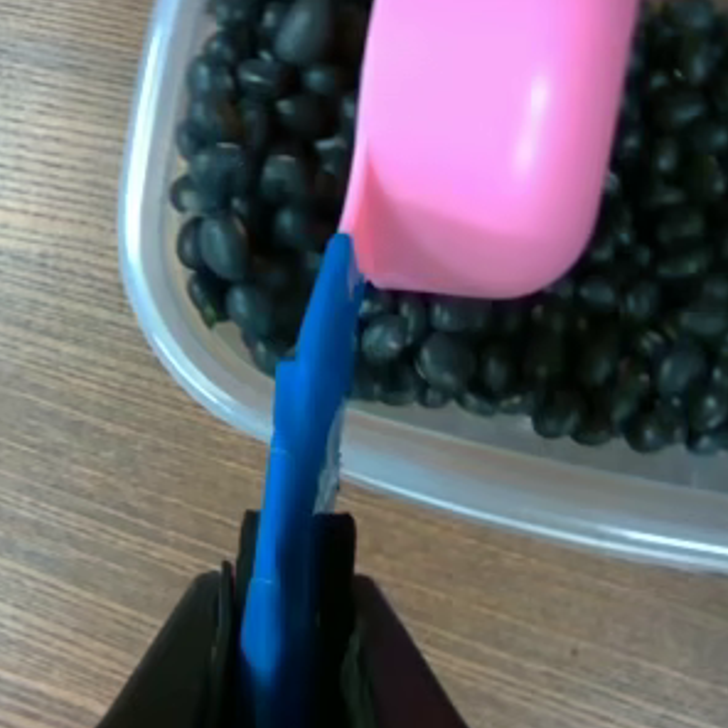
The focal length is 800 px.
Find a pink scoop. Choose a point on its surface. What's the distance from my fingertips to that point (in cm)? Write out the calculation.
Where the fingertips would meet: pixel (285, 613), depth ≈ 9.5 cm
Pink scoop: pixel (505, 6), depth ≈ 11.7 cm
Ahead = object depth − fingertip depth = 11.7 − 9.5 = 2.2 cm
Right of the fingertips ≈ 3.2 cm
Down from the fingertips ≈ -8.1 cm
Total distance = √(ahead² + right² + down²) = √(2.2² + 3.2² + (-8.1)²) = 9.0 cm
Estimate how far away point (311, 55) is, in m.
0.140
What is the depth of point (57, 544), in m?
0.222
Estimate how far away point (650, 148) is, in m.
0.173
